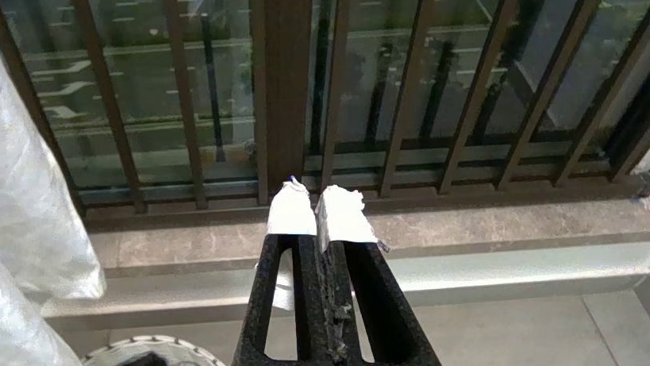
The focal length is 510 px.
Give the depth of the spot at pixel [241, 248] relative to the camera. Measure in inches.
41.5
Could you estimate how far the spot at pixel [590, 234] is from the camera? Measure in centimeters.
115.8
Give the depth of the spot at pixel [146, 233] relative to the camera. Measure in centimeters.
106.2
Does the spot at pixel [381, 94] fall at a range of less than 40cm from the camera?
no
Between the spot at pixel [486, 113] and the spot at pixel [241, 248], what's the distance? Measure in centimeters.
57.8
